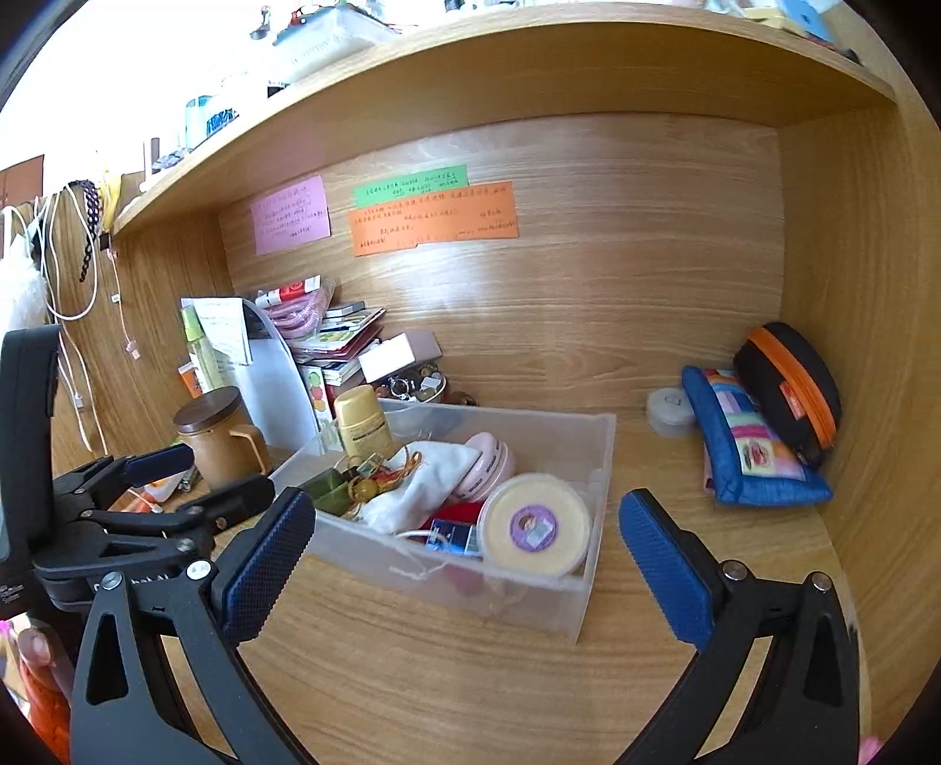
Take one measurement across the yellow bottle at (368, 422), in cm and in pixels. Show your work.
Actual size ≈ 4.8 cm
Edges: (339, 436), (385, 415)
Size in the image = √((385 - 339)² + (436 - 415)²) = 51 px
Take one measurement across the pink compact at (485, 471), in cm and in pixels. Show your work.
Actual size ≈ 5.5 cm
Edges: (476, 502), (496, 438)
Size in the image = √((496 - 476)² + (502 - 438)²) = 67 px
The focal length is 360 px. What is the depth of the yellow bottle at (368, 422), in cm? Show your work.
Distance from the camera = focal length · actual size / size in the image = 360 · 4.8 / 51 = 33.9 cm
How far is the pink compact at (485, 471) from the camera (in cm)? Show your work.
Distance from the camera = focal length · actual size / size in the image = 360 · 5.5 / 67 = 29.6 cm
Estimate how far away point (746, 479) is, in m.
0.214
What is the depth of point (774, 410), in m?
0.229
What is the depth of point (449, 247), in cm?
39.8
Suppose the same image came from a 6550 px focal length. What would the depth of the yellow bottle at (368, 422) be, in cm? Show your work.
Distance from the camera = focal length · actual size / size in the image = 6550 · 4.8 / 51 = 616.5 cm
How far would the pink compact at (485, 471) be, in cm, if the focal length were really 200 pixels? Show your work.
Distance from the camera = focal length · actual size / size in the image = 200 · 5.5 / 67 = 16.4 cm
